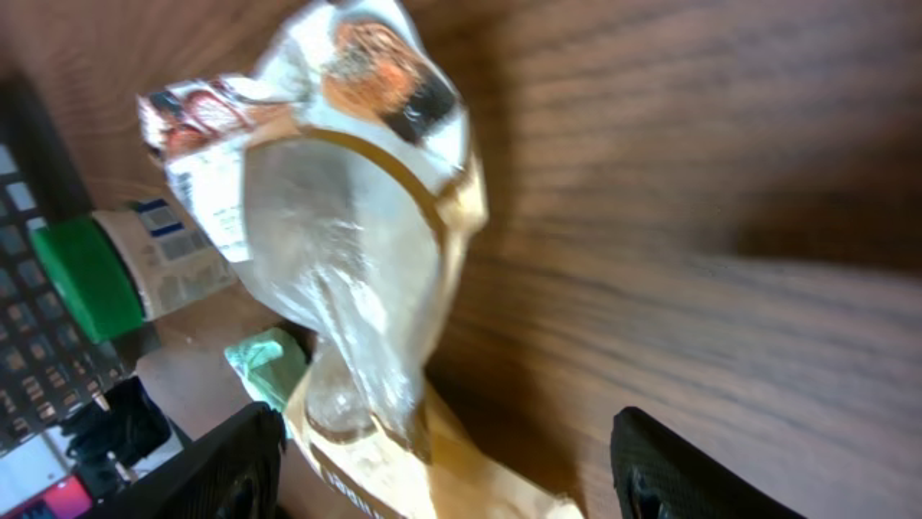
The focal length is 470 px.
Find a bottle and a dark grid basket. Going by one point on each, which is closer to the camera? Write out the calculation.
Bottle: at (133, 261), depth ~ 23.7 cm
Dark grid basket: at (59, 369), depth ~ 48.3 cm
Depths: 23.7 < 48.3
Closer to the camera: bottle
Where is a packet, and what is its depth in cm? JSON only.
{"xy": [314, 152], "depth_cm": 12.9}
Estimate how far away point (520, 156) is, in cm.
13.3
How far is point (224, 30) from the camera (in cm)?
20.5
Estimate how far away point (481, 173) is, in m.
0.145
